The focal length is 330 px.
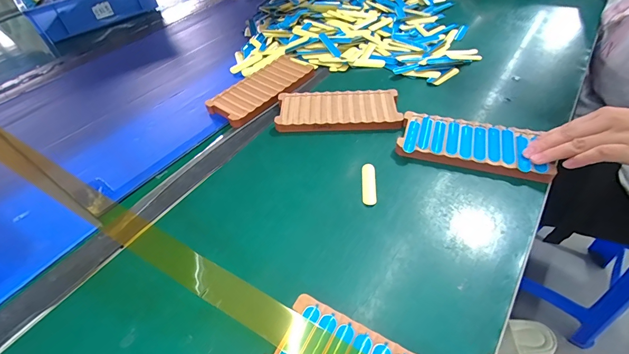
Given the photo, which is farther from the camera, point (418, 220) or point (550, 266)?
point (550, 266)

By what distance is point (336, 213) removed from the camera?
359mm

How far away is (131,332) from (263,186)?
7.54 inches

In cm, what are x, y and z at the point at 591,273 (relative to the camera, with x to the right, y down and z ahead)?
(84.8, 29.5, 100.3)

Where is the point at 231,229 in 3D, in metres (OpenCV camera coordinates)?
(-0.089, 0.056, 0.354)

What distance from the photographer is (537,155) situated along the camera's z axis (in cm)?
36.7

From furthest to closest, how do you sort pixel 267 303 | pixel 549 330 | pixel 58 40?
pixel 549 330, pixel 58 40, pixel 267 303

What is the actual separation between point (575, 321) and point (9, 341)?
3.704ft

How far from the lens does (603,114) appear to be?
348 millimetres

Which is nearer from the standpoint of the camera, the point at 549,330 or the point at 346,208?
the point at 346,208

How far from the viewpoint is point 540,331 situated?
2.908ft

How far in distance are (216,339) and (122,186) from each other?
24.1 centimetres

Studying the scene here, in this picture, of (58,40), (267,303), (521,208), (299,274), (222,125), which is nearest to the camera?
(267,303)

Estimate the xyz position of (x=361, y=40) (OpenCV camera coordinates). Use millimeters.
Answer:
(89, -257, 619)

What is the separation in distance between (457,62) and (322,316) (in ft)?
1.55

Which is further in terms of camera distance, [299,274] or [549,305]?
[549,305]

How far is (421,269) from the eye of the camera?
0.32m

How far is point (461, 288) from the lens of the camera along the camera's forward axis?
0.987ft

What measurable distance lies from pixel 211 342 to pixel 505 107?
482 millimetres

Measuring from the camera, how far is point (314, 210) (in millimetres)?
363

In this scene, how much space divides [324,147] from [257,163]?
9.0 cm

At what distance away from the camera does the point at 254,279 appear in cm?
31.5

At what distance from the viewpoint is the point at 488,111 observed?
47.3cm
